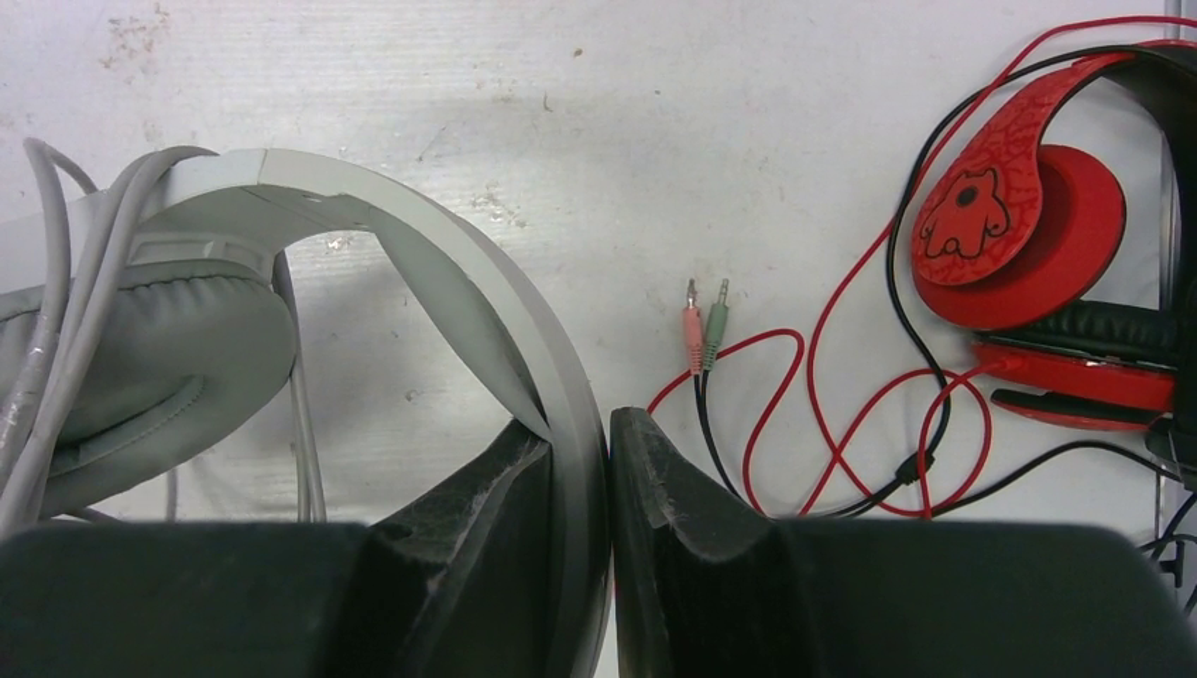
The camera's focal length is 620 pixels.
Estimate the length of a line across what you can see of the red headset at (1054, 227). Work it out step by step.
Actual size ≈ 15.3 cm
Edges: (1054, 72), (1054, 423)
Apparent size = 423 - 72 = 351 px
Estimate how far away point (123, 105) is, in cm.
27.9
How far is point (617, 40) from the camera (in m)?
0.296
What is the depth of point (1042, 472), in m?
0.334
